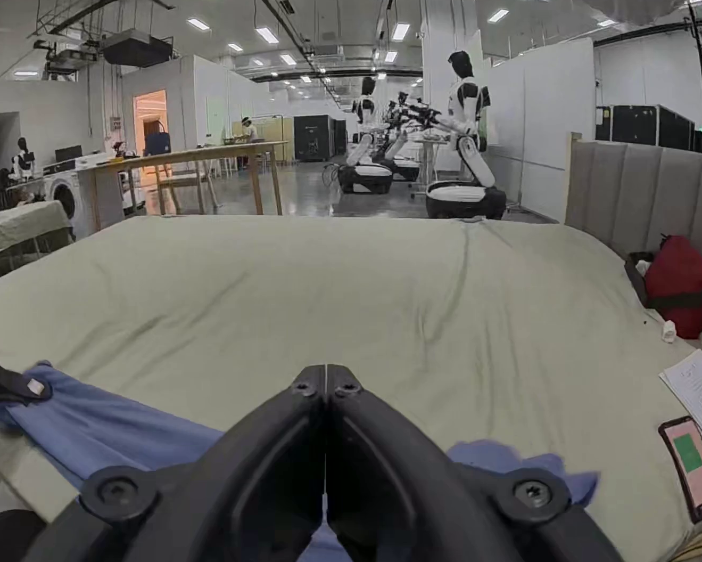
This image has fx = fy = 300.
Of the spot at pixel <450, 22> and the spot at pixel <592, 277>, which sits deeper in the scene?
The spot at pixel <450, 22>
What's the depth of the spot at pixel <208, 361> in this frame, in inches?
About 15.8 in
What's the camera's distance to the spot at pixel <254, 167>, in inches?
About 72.7 in
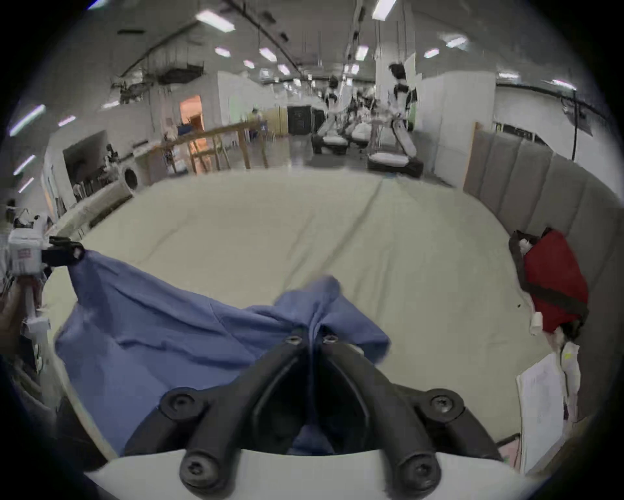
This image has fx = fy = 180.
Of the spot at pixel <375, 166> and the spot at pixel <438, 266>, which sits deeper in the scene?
The spot at pixel <375, 166>
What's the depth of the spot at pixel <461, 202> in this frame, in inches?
About 22.6 in
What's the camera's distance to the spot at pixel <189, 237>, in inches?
About 16.1 in
